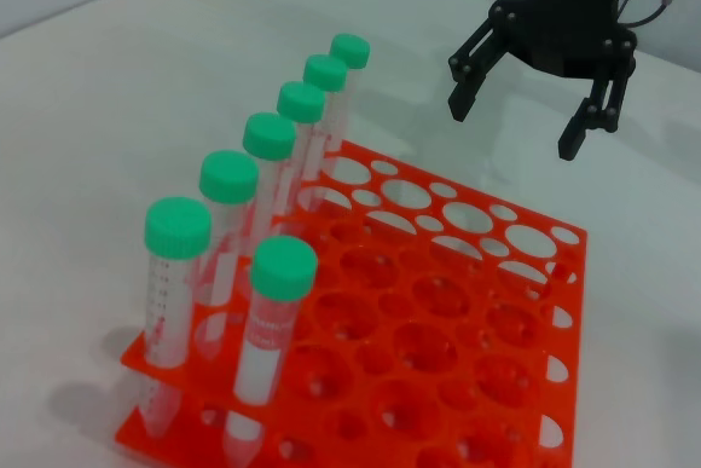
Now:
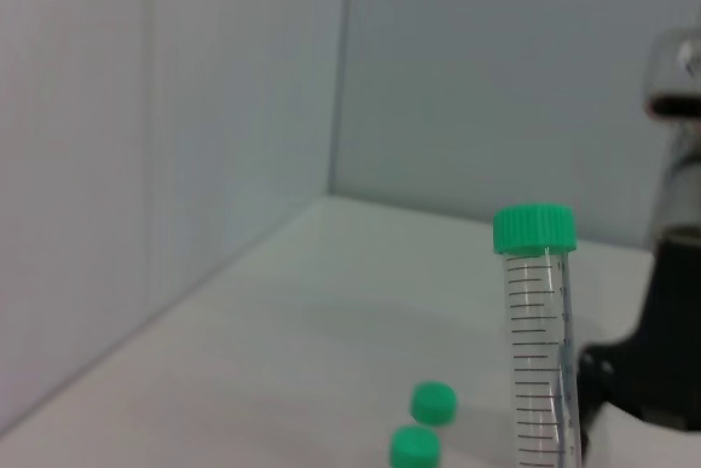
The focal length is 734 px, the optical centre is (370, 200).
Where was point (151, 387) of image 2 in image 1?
[104, 40]
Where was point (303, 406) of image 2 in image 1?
[242, 82]
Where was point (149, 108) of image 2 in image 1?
out of view
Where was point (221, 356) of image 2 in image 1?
[173, 31]
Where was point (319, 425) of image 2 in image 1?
[254, 97]
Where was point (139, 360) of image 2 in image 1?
[95, 19]
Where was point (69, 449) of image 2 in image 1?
[25, 68]
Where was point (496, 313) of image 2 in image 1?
[434, 52]
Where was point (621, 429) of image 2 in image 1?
[515, 150]
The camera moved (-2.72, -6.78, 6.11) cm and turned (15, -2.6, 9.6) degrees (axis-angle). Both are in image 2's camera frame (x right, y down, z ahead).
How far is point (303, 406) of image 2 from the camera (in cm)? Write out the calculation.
In image 1: (242, 82)
Lens distortion: small
Without the rotation = (242, 82) rotated by (-15, 2.6, -9.6) degrees = (275, 295)
Shift in y = 295 - 406 = -111 px
Pixels from centre = 295 - 200 = 95 px
Depth = (focal length * move down - pixels from centre * move ahead) / shift = (734 * (-6.78) - 95 * 6.11) / (-111) = (-4976.52 - 580.45) / (-111) = -5556.97 / (-111) = 50.1 cm
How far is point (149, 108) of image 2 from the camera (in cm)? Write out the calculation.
In image 1: out of view, so can't triangulate
Estimated depth ~ 51.3 cm
